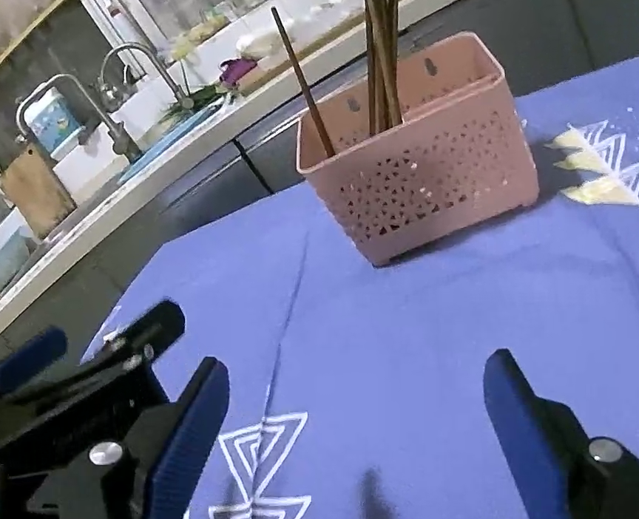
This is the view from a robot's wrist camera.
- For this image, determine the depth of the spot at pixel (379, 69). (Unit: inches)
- around 13.6 in
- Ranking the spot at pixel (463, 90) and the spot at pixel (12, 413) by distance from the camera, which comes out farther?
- the spot at pixel (463, 90)
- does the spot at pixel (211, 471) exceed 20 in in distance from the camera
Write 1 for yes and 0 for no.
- 0
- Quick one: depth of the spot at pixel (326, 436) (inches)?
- around 11.0 in
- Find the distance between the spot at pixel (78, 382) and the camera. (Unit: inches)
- around 5.4 in
